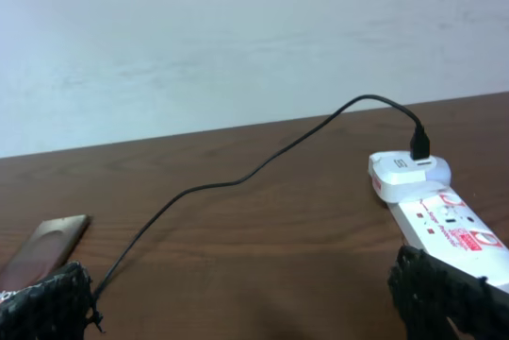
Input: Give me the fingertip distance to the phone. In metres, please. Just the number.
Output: 0.376
